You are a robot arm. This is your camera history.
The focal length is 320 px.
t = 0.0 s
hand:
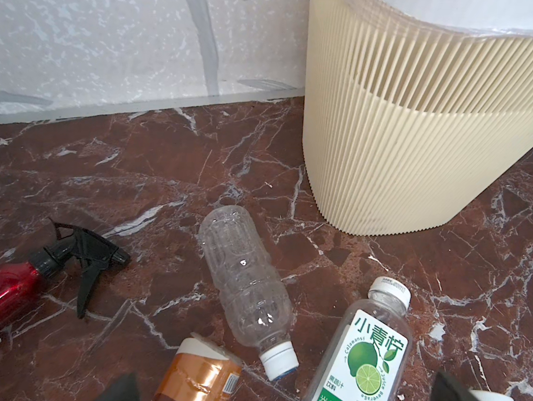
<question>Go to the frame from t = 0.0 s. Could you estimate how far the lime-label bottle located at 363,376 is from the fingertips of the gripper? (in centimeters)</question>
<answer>Roughly 21.8 cm.</answer>
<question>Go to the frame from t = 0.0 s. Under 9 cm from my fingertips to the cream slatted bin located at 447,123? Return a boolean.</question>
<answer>False</answer>
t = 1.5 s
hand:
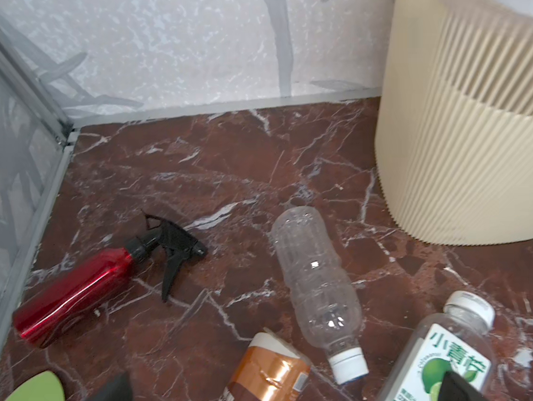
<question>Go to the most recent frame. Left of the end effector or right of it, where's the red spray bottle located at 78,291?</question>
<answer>My answer: left.</answer>
